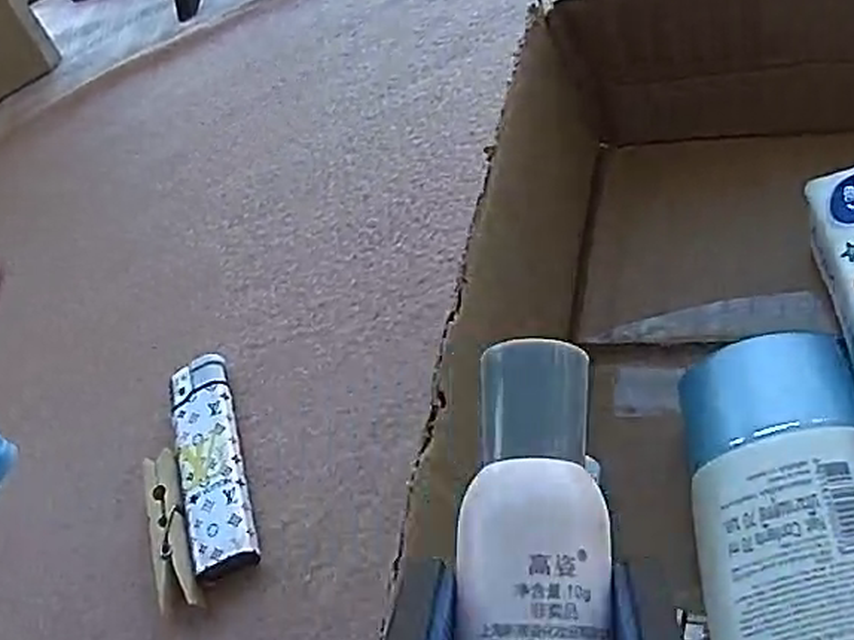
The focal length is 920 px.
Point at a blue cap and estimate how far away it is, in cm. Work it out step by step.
Pixel: (777, 383)
Opposite edges: (684, 415), (850, 371)
Apparent size = √((850 - 684)² + (415 - 371)²) = 172 px
Actual size ≈ 4.2 cm
Depth = focal length × actual size / apparent size = 920 × 4.2 / 172 = 22.5 cm
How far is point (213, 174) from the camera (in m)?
0.380
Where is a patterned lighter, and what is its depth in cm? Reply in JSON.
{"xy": [223, 530], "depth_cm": 26.7}
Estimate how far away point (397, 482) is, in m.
0.268
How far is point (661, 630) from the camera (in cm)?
10.2
